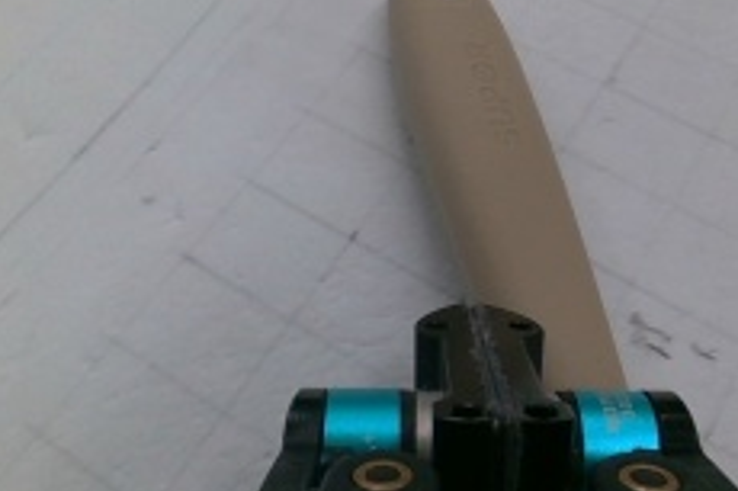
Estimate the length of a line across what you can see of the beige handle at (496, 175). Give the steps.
Real span: about 1.9 cm
Edges: (438, 198), (552, 155)
Span in pixels = sqrt((552 - 438)^2 + (198 - 155)^2) = 122 px
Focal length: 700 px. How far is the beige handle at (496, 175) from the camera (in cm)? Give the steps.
Distance from the camera = focal length * real span / span in pixels = 700 * 1.9 / 122 = 10.9 cm
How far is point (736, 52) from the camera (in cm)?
14.8
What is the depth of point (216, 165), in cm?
13.6
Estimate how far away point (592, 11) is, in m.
0.15
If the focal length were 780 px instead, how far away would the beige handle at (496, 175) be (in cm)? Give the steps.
Distance from the camera = focal length * real span / span in pixels = 780 * 1.9 / 122 = 12.1 cm
